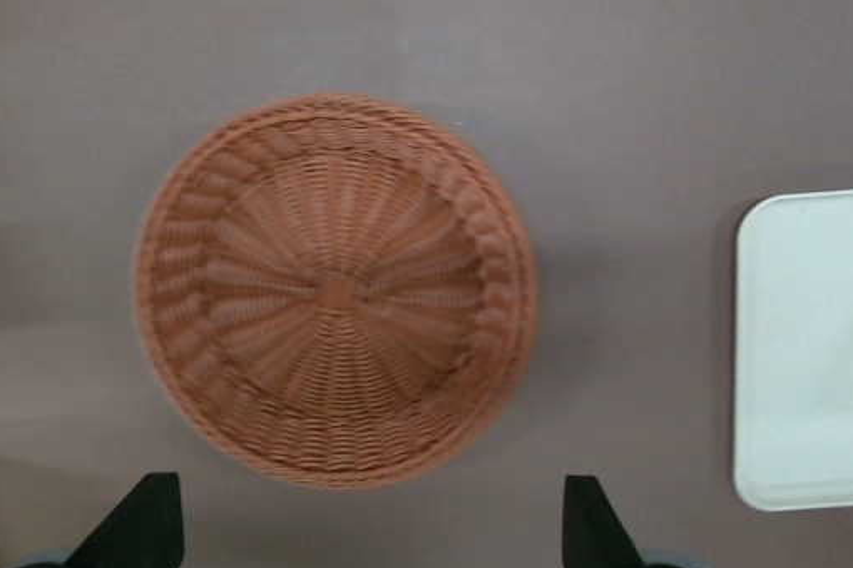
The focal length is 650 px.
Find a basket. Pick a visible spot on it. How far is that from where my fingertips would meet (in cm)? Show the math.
Where the fingertips would meet: at (377, 483), depth ≈ 16.3 cm
Basket: at (338, 276), depth ≈ 51.1 cm
Forward = object depth − fingertip depth = 51.1 − 16.3 = 34.8 cm
Right of the fingertips ≈ -5.7 cm
Down from the fingertips ≈ -5.2 cm
Total distance = √(forward² + right² + down²) = √(34.8² + (-5.7)² + (-5.2)²) = 35.6 cm
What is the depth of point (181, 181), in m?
0.454
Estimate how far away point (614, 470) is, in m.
0.549
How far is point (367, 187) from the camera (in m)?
0.496
